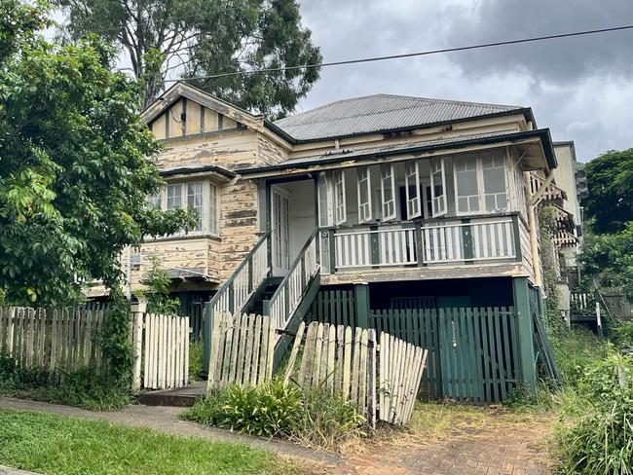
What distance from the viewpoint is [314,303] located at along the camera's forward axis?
11.9 meters

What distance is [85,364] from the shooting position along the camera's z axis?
351 inches

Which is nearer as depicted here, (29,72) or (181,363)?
(29,72)

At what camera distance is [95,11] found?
2622 centimetres

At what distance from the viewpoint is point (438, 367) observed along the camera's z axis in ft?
34.1

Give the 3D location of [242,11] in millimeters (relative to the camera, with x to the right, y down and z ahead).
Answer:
(-3709, -11422, 27297)

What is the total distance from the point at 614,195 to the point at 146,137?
3231 centimetres

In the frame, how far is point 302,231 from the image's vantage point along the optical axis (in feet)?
48.3

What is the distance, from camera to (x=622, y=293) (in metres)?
21.1

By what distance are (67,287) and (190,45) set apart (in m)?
24.2

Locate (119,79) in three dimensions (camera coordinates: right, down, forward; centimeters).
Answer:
(-289, -232, 793)

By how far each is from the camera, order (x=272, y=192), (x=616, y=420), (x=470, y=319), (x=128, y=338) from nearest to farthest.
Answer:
(x=616, y=420), (x=128, y=338), (x=470, y=319), (x=272, y=192)

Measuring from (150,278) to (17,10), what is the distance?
5.23 m

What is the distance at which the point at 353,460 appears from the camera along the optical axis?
6.02 metres

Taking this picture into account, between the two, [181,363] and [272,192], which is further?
[272,192]

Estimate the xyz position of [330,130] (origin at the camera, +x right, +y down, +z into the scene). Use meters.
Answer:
(0.41, -3.09, 15.67)

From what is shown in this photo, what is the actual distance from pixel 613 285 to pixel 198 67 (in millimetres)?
21823

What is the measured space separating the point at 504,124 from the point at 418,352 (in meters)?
7.31

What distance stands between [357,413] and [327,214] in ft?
20.2

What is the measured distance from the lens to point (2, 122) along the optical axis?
6.20 m

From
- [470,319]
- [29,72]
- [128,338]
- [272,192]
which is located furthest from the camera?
[272,192]

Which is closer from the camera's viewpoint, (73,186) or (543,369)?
(73,186)

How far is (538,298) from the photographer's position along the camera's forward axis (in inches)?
541
